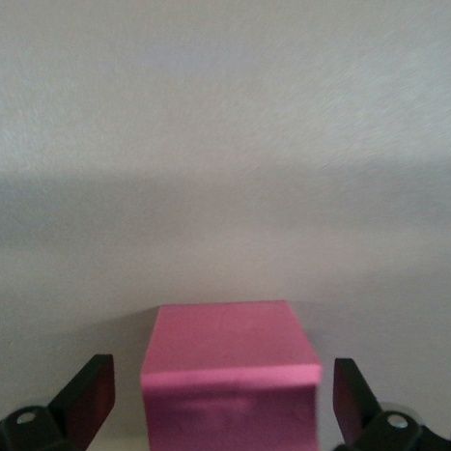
Prompt: image from the wrist: is it up or down to get on the deep pink block at (231, 374)
Answer in a sentence.
Response: To aim directly at the deep pink block at (231, 374), the end effector must shift, in its own camera frame, up.

Prompt: In which direction and by how much should the end effector translate sideways to align with the deep pink block at (231, 374) (centimetres)? Answer in a sentence.
Response: Measured left/right from the fingertips, the deep pink block at (231, 374) sits 0.5 centimeters to the right.

